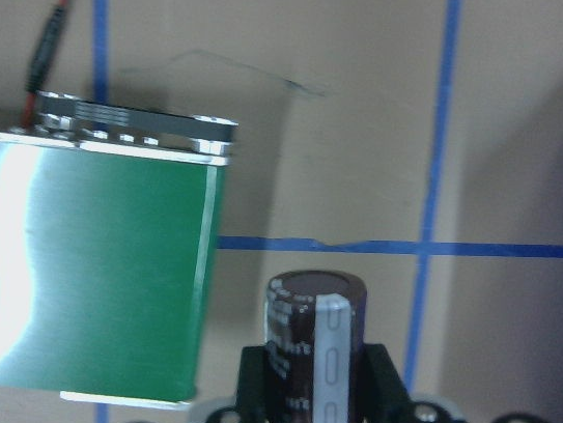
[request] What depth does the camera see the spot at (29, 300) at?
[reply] The depth is 27.8 centimetres.
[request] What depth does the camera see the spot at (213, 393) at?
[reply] The depth is 37.0 centimetres.
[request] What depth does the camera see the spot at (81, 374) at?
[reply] The depth is 28.9 centimetres.
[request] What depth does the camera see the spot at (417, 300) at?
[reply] The depth is 36.7 centimetres.
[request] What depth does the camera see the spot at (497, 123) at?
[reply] The depth is 33.9 centimetres.
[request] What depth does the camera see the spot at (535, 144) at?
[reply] The depth is 34.4 centimetres.
